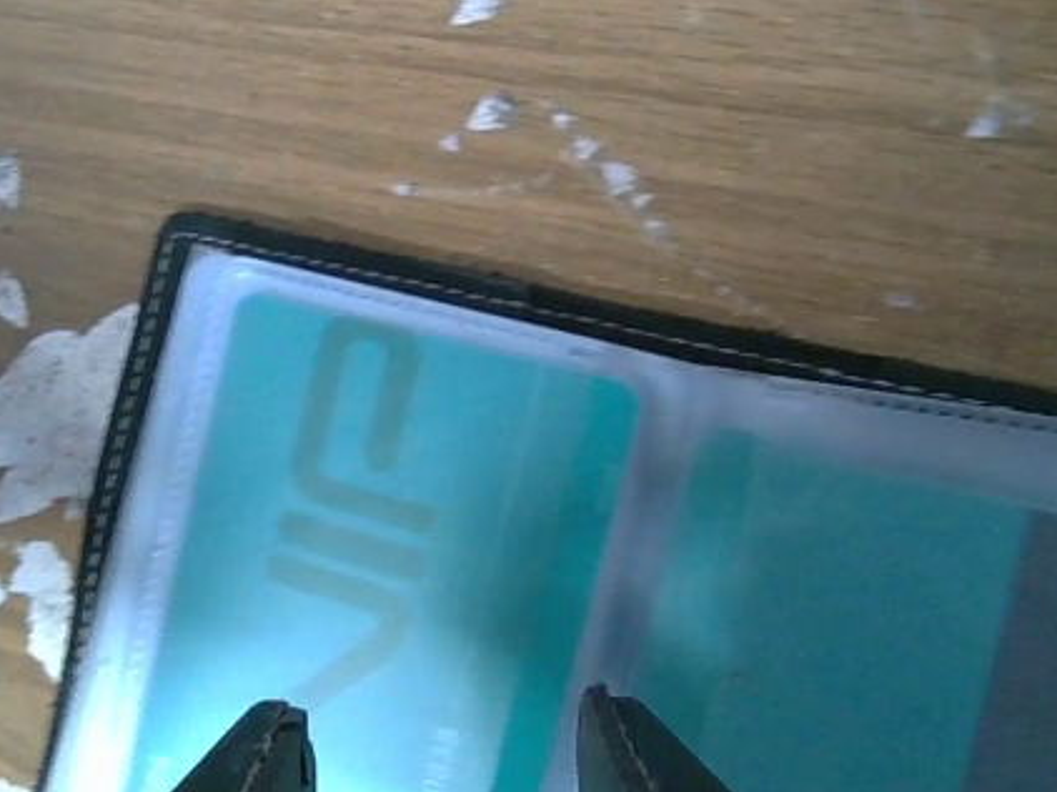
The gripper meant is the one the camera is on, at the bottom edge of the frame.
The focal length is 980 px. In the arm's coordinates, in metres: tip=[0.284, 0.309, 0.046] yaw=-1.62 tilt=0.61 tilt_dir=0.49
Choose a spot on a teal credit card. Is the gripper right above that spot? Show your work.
Teal credit card: at (402, 515)
Spot straight below the gripper: (511, 706)
Error right in the picture: about -0.013 m
Error up in the picture: about 0.022 m
Picture right, in the arm's axes = (cos(yaw), sin(yaw)) = (cos(-1.62), sin(-1.62)) = (-0.049, -0.999)
Picture up, in the arm's axes = (-sin(yaw), cos(yaw)) = (0.999, -0.049)
Move = error right * picture right + error up * picture up = -0.013 * (-0.049, -0.999) + 0.022 * (0.999, -0.049) = (0.023, 0.012) m
New position = tip + move = (0.284, 0.309) + (0.023, 0.012) = (0.307, 0.321) m
Distance to move = sqrt(0.023^2 + 0.012^2) = 0.026 m
Lined up (within 0.02 m)? 0.026 >= 0.02, so no
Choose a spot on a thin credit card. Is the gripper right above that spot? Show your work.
Thin credit card: at (943, 635)
Spot straight below the gripper: (511, 706)
Error right in the picture: about 0.047 m
Error up in the picture: about 0.010 m
Picture right, in the arm's axes = (cos(yaw), sin(yaw)) = (cos(-1.62), sin(-1.62)) = (-0.049, -0.999)
Picture up, in the arm's axes = (-sin(yaw), cos(yaw)) = (0.999, -0.049)
Move = error right * picture right + error up * picture up = 0.047 * (-0.049, -0.999) + 0.010 * (0.999, -0.049) = (0.008, -0.047) m
New position = tip + move = (0.284, 0.309) + (0.008, -0.047) = (0.292, 0.262) m
Distance to move = sqrt(0.008^2 + (-0.047)^2) = 0.048 m
Lined up (within 0.02 m)? 0.048 >= 0.02, so no
